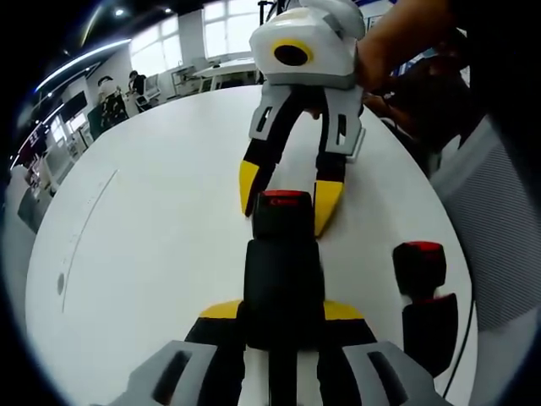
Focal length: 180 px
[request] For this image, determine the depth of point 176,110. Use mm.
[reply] ~400 mm
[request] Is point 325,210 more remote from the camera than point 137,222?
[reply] no
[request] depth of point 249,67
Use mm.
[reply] ~1307 mm
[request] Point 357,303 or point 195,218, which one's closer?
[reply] point 357,303
